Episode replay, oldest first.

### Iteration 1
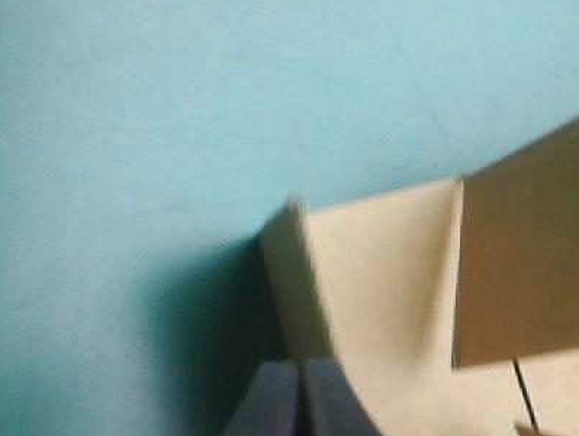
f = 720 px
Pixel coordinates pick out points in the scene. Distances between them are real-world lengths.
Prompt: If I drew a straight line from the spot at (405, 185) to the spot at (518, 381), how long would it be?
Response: 99 mm.

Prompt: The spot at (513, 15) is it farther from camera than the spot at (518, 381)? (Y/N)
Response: Y.


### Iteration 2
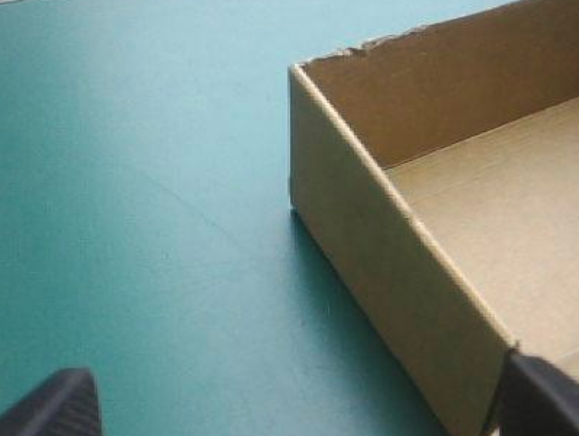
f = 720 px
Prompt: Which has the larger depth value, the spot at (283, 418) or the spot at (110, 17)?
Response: The spot at (110, 17).

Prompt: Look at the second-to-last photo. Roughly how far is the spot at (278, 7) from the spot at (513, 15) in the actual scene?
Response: 131 mm.

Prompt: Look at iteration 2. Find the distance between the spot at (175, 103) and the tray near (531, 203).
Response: 248 mm.

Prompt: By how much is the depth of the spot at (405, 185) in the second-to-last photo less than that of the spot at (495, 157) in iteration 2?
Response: 140 mm.

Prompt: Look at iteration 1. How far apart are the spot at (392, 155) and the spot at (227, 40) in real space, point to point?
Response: 88 mm.

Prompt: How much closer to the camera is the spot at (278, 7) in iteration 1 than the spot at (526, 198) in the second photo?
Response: 126 mm.

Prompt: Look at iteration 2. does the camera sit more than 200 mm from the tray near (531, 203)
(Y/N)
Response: Y.

